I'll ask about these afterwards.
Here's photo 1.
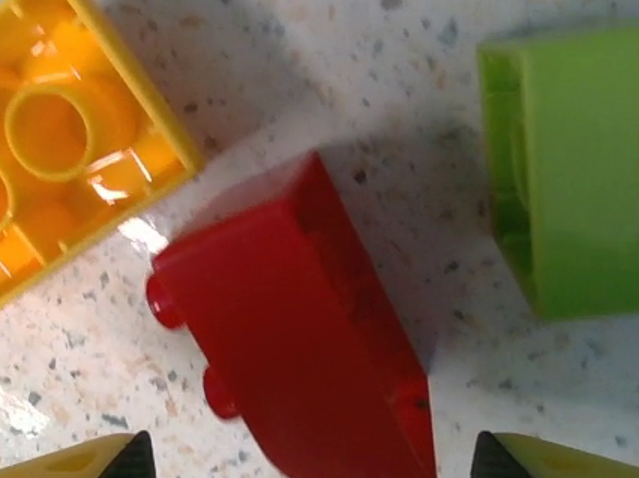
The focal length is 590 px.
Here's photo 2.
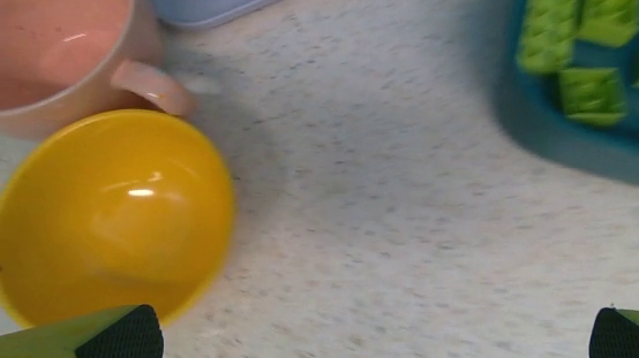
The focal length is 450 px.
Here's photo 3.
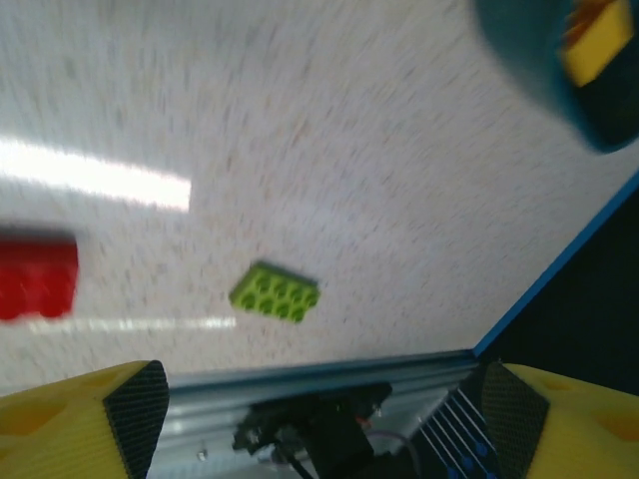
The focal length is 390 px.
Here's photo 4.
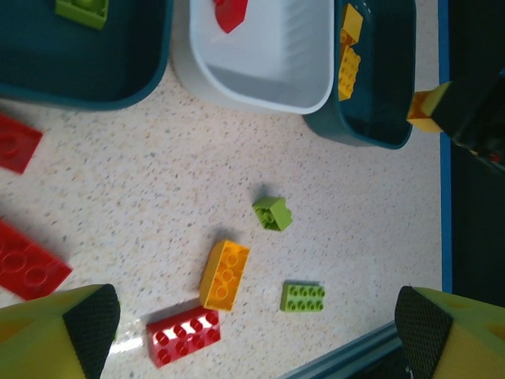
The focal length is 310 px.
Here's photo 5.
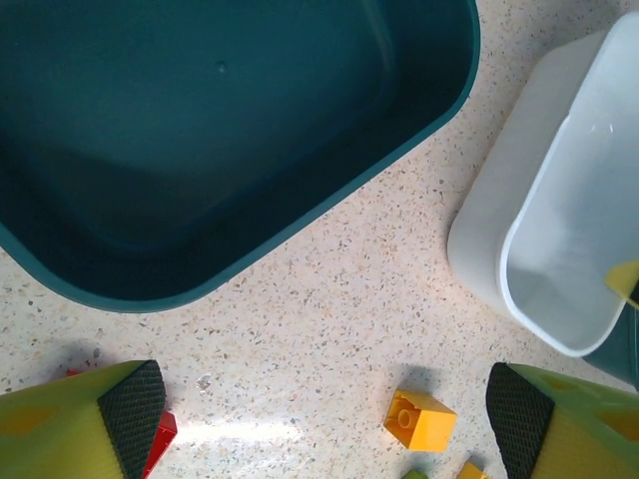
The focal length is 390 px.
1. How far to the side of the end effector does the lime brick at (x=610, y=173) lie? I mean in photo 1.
1.2 inches right, more or less.
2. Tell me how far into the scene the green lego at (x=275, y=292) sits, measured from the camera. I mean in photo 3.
Close to 10.2 inches.
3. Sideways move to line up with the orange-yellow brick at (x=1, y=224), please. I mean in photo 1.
Roughly 1.8 inches left.
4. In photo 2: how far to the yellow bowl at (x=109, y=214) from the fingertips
8.1 inches.
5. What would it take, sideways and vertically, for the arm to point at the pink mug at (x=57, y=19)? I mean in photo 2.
7.6 inches left and 1.2 inches up to line up with the pink mug at (x=57, y=19).
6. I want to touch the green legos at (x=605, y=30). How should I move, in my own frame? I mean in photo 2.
To get to the green legos at (x=605, y=30): 5.8 inches right, 0.8 inches up and 9.2 inches forward.
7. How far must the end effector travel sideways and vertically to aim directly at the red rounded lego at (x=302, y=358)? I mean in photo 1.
Jog 0.1 inches left and 1.1 inches up.
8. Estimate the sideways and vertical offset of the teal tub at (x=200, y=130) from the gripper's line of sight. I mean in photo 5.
Adjust 2.8 inches left and 1.1 inches up.
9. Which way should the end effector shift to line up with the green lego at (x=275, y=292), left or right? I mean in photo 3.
The answer is left.
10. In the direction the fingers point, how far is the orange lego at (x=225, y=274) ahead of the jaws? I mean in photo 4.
That'd be 6.3 inches.
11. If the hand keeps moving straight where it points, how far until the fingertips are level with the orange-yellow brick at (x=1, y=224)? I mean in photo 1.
Approx. 0.3 inches.
